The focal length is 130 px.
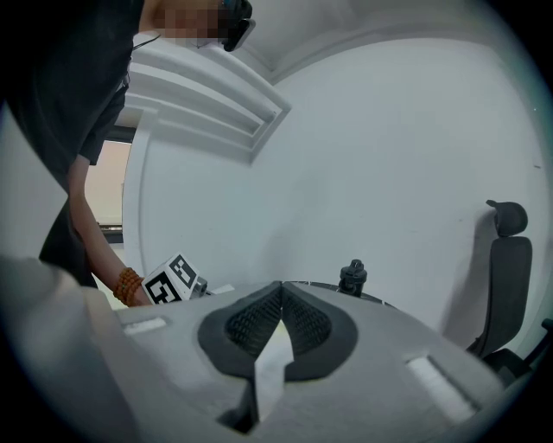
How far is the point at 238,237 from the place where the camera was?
128.2cm

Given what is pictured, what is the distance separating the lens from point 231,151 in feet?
3.996

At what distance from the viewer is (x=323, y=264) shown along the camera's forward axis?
0.805m

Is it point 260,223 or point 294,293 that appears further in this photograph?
point 260,223

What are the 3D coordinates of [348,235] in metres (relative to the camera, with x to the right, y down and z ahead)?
(0.425, 0.102, 0.710)

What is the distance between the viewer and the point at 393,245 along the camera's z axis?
542mm

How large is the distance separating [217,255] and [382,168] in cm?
138.6

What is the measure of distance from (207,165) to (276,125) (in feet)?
2.541

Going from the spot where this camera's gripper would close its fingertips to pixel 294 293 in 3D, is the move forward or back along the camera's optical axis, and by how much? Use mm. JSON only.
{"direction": "back", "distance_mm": 21}

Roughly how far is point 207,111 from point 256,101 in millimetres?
477

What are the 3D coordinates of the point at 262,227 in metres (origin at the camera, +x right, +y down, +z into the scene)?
(-0.134, 0.089, 1.215)

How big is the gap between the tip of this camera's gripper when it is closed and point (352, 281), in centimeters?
36.3

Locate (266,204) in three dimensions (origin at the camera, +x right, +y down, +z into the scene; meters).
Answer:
(-0.091, -0.127, 1.188)

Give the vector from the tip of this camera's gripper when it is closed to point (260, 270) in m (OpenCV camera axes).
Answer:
(-0.150, 0.456, 1.117)

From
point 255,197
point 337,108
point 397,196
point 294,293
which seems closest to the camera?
point 294,293

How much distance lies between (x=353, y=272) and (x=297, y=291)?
1.210 ft

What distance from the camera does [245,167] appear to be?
136.1 cm

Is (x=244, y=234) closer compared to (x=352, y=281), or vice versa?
(x=352, y=281)

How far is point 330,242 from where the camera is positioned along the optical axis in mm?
784

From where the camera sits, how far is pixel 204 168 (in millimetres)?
1017

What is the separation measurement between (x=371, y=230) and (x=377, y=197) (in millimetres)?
183

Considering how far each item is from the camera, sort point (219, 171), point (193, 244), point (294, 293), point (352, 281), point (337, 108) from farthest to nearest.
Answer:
point (219, 171) > point (193, 244) > point (337, 108) > point (352, 281) > point (294, 293)

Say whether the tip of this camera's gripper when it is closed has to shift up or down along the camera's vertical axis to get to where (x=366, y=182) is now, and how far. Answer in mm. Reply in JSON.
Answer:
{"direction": "up", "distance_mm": 255}

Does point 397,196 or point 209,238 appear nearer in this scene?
point 397,196

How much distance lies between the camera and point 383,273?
561mm

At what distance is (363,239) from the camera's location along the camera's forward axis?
0.653 metres

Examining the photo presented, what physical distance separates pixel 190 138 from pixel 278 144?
78.5 centimetres
